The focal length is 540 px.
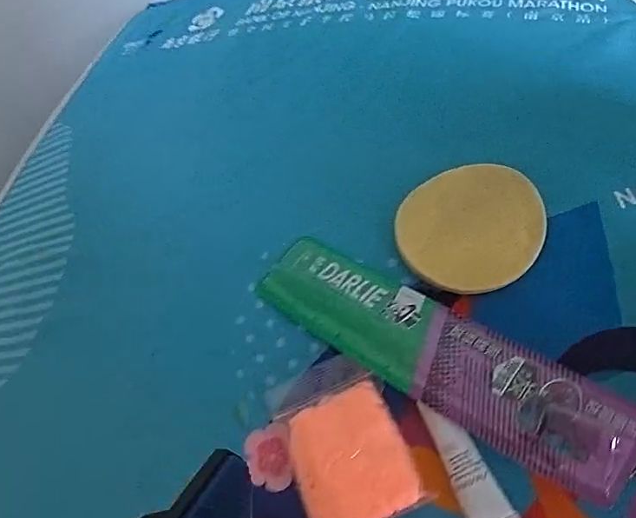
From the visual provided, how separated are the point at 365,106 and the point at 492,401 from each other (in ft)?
0.702

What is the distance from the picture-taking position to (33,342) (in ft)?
1.125

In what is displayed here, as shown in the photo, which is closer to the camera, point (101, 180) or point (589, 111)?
point (589, 111)

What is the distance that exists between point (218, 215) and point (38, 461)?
0.631 feet

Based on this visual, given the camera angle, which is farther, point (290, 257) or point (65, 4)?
point (65, 4)

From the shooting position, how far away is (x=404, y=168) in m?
0.296

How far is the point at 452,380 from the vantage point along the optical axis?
206 mm

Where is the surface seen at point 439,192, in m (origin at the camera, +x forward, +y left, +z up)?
(0.266, -0.061, 0.034)

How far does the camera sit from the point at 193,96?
420mm

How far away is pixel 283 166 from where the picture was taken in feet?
1.089

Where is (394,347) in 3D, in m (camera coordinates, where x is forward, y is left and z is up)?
(0.226, -0.032, -0.038)

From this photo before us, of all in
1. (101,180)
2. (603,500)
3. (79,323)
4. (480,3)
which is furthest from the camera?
(101,180)

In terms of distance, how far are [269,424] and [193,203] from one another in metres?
0.162

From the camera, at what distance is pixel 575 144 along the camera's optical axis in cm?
26.5

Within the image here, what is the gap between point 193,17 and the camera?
1.694ft

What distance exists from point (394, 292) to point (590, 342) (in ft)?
0.300

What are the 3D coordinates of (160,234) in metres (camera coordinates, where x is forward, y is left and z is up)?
(0.341, 0.104, 0.018)

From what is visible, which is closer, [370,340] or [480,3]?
[370,340]

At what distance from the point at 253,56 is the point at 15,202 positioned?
26.4 centimetres

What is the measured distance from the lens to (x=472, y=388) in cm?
19.9

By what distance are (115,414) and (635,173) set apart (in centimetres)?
31.3

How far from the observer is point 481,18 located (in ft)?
1.167

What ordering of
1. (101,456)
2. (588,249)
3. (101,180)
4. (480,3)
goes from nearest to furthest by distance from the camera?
(588,249)
(101,456)
(480,3)
(101,180)
